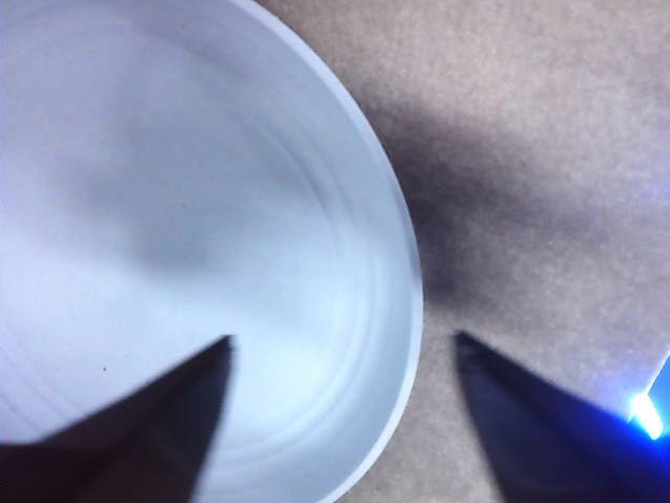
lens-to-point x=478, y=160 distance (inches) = 6
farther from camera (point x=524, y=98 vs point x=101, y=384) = point x=101, y=384
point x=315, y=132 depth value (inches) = 6
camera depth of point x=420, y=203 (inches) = 6
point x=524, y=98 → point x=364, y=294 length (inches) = 3
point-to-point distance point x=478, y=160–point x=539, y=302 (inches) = 2
